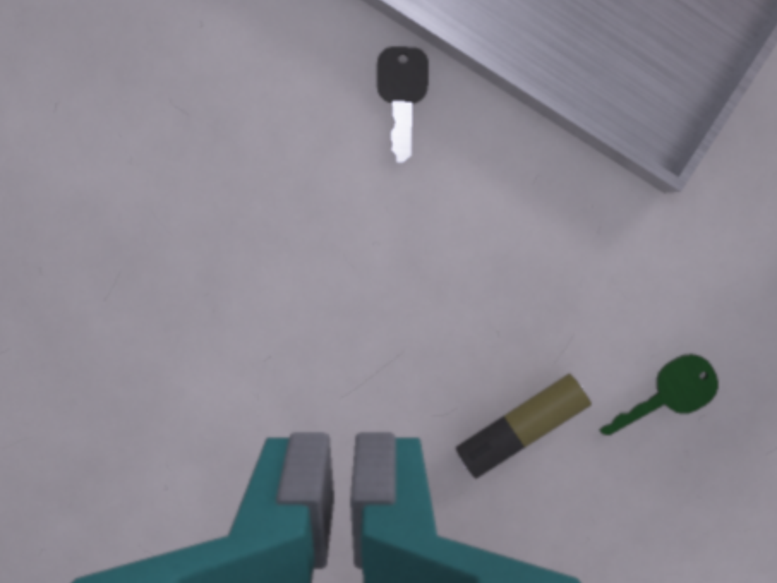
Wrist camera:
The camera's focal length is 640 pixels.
How far does the hand have to reach forward to get level with the key at (673, 391)? Tell me briefly. 6.3 in forward.
By how much should the gripper move forward to bring its tips level with the key at (402, 90)? Tell me briefly. I'd say 8.2 in.
Can you confirm the jaws are lined up with the key at (402, 90) to within 2 in? Write 1 for yes and 0 for no. 1
aim check on pixel (263, 9), tolerance 1.4 in
Write 1 for yes and 0 for no. 0
